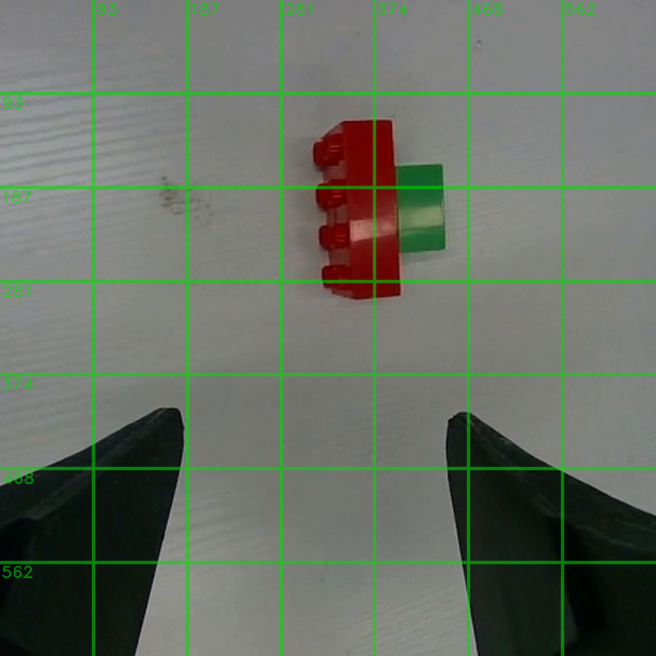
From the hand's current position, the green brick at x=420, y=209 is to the right.
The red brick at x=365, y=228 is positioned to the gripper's right.
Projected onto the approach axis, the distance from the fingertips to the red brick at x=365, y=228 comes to 8.4 centimeters.
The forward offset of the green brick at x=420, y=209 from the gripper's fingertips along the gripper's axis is 9.3 centimeters.
